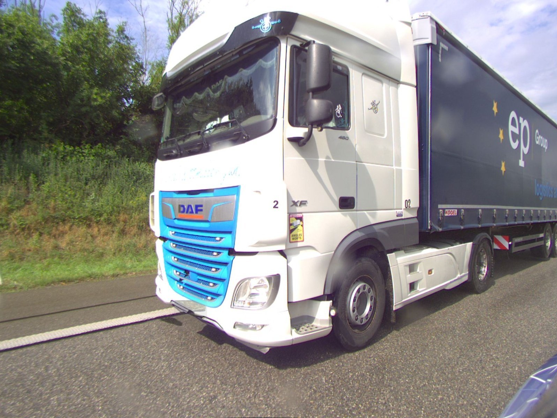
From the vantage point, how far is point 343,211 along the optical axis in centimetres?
352

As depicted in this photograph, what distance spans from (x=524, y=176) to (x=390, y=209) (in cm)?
566

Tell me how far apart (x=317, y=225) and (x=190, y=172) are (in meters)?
1.84

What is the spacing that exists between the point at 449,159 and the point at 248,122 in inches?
129

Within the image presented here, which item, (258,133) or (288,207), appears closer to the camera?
(288,207)

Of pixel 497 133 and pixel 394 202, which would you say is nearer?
pixel 394 202

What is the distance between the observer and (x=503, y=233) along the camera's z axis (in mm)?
7803

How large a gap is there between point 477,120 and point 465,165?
3.06 ft

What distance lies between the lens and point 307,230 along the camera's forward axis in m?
3.15

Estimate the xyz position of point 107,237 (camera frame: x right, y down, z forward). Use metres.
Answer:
(-5.24, 0.84, 10.34)

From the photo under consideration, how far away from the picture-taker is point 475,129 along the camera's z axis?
581 centimetres

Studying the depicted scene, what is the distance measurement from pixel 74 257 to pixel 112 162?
5791mm

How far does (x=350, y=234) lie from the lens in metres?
3.51

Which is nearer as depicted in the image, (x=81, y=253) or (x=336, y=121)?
(x=336, y=121)

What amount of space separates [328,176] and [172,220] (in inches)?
95.4

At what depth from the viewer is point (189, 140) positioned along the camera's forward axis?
4.34 m

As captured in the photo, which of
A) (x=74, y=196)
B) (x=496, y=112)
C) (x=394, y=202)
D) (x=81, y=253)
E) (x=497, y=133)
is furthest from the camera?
(x=74, y=196)

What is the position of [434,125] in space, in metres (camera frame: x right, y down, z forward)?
(2.11, -1.09, 4.77)

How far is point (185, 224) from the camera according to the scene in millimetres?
4401

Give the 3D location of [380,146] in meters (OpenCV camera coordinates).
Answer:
(1.15, -0.68, 3.94)

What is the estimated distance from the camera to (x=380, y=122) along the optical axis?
13.0ft

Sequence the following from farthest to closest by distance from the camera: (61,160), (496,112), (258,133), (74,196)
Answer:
(61,160), (74,196), (496,112), (258,133)

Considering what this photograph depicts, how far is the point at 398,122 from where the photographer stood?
4223mm
